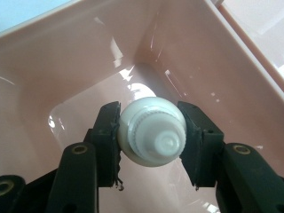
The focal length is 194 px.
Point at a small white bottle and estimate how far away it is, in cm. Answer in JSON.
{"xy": [151, 132], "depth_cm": 7.5}
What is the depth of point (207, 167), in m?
0.076
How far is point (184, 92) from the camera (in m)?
0.215
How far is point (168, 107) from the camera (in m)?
0.085
